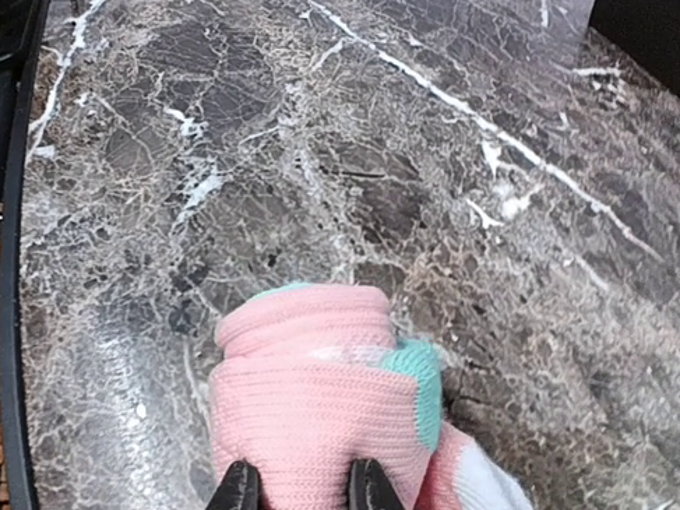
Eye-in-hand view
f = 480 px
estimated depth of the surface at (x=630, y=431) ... 13.0 cm
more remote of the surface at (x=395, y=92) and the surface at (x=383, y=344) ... The surface at (x=395, y=92)
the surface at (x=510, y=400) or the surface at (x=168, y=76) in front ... The surface at (x=510, y=400)
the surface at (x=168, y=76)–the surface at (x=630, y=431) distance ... 26.2 cm
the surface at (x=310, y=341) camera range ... 10.1 cm
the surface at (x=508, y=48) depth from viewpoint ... 25.4 cm
